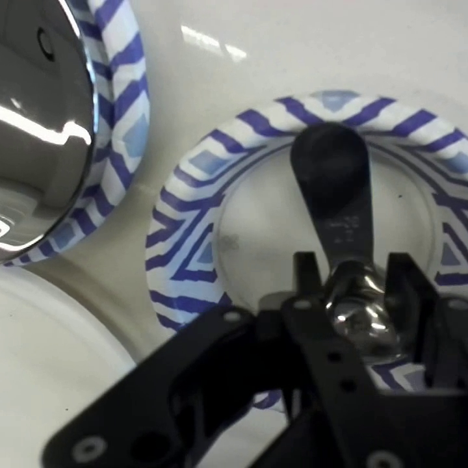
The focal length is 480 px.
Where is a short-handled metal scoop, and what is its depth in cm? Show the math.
Pixel: (330, 158)
Edges: (321, 124), (376, 362)
Apparent size = sqrt((376 - 321)^2 + (362 - 124)^2) = 244 px
Physical size: about 8.3 cm
Depth = focal length * physical size / apparent size = 480 * 8.3 / 244 = 16.3 cm
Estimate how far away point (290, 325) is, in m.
0.12
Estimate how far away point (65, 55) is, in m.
0.15
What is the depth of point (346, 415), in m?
0.08
